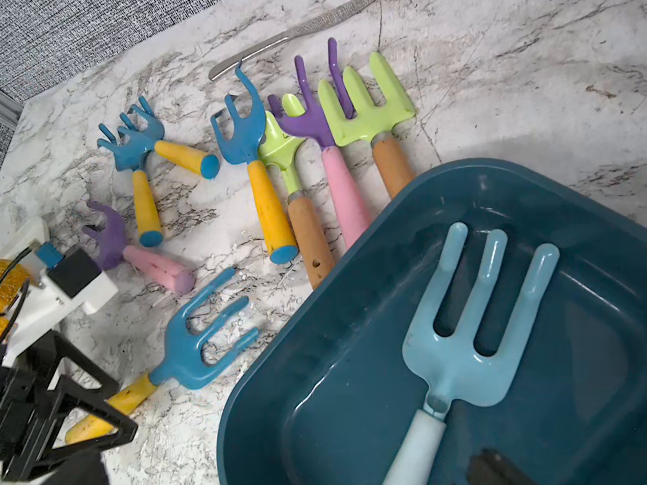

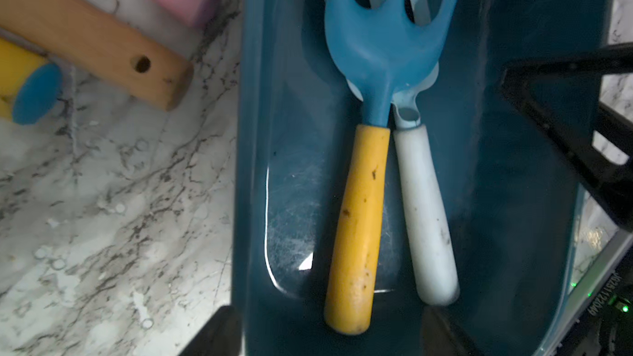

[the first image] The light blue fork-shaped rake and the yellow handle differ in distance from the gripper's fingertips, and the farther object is the yellow handle.
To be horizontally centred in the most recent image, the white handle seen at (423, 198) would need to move left.
